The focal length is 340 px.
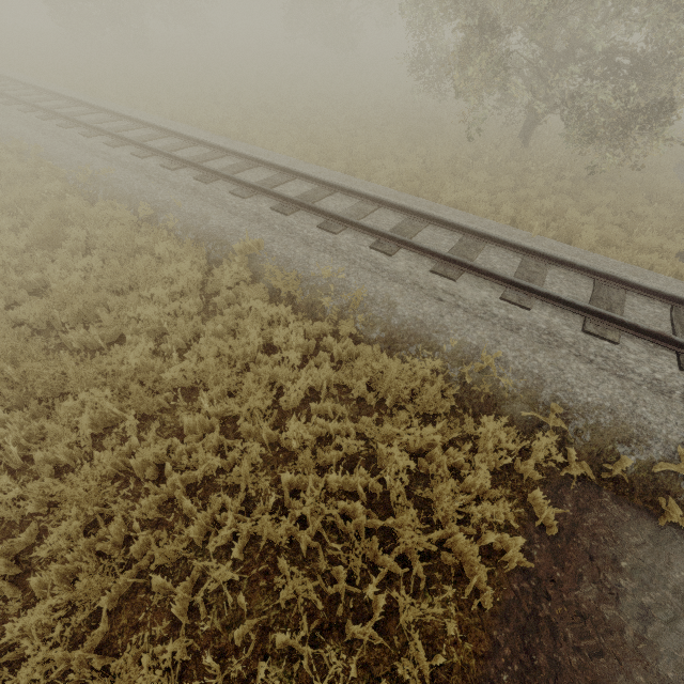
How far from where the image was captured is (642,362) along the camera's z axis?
211 inches

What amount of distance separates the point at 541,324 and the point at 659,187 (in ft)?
36.8

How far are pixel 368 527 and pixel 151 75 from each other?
90.8ft

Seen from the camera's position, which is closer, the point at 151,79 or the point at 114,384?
the point at 114,384

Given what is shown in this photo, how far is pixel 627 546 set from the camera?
4.10 metres

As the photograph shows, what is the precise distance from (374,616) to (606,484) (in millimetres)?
3549

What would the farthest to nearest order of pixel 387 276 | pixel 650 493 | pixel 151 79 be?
pixel 151 79
pixel 387 276
pixel 650 493

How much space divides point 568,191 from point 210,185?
38.6ft

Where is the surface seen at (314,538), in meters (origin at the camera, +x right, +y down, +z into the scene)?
(-0.31, 2.22, 3.88)

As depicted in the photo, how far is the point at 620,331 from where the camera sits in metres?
5.77

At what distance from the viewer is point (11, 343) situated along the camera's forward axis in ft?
16.9

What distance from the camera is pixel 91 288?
5871 mm

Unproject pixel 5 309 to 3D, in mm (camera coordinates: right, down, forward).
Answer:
(-6043, -586, 6148)

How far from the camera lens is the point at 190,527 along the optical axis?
3635 millimetres

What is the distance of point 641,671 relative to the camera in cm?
331

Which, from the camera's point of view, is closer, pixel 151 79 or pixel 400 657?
pixel 400 657

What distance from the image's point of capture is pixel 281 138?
46.1 feet

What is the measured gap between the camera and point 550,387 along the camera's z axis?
16.8ft

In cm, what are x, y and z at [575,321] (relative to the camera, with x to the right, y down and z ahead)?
(408, -36, 598)

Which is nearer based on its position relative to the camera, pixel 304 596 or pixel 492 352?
pixel 304 596

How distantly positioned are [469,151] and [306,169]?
23.5 feet

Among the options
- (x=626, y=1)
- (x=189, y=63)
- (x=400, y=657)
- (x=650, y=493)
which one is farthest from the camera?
(x=189, y=63)
